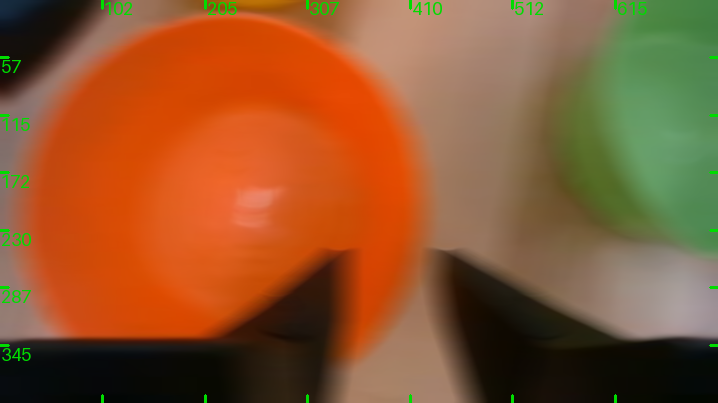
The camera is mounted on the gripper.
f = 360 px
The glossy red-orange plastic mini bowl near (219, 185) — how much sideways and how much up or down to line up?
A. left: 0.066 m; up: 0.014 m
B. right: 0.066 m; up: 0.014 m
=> A.
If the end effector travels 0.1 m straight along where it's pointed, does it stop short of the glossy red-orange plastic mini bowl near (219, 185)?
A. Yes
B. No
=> B.
